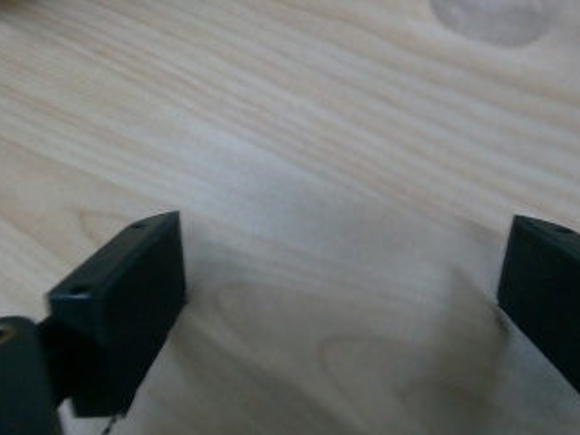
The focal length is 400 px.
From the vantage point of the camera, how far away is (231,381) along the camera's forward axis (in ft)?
0.31

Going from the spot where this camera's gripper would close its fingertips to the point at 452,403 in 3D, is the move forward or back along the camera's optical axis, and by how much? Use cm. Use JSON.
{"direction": "back", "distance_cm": 2.1}

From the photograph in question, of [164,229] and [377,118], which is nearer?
[164,229]

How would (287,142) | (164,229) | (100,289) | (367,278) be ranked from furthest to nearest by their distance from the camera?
(287,142)
(367,278)
(164,229)
(100,289)

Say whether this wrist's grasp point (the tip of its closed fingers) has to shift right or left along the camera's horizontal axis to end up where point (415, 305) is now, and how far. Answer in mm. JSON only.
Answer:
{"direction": "right", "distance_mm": 20}

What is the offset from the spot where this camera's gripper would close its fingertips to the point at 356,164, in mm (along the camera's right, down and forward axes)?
(8, -23, 9)

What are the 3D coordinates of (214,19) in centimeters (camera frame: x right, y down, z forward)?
(-2.9, -7.7, 15.2)

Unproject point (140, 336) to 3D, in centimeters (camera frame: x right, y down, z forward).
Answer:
(-2.7, 2.1, 7.2)

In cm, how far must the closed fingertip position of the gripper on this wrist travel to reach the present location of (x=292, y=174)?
2.4

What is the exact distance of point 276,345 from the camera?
97 millimetres

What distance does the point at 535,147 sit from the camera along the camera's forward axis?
4.90 inches

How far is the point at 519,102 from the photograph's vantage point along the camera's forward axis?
13.3 centimetres

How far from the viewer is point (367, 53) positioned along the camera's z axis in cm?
14.4

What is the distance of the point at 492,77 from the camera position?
0.14 metres

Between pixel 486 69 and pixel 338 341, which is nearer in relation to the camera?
pixel 338 341

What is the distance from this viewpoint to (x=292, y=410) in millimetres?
91

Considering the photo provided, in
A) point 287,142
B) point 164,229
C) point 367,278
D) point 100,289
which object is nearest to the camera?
point 100,289

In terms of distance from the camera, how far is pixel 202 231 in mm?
111

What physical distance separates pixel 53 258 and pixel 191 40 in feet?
0.30

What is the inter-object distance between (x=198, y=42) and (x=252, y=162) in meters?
0.06

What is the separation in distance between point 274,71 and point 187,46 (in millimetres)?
35

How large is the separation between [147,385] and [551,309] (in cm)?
8.9

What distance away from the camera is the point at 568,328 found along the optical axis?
0.07 metres

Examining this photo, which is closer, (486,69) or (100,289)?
(100,289)

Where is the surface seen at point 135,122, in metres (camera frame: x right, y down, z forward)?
(-0.050, -0.031, 0.129)

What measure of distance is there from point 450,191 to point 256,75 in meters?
0.08

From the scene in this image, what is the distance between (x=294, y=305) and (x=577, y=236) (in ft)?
0.21
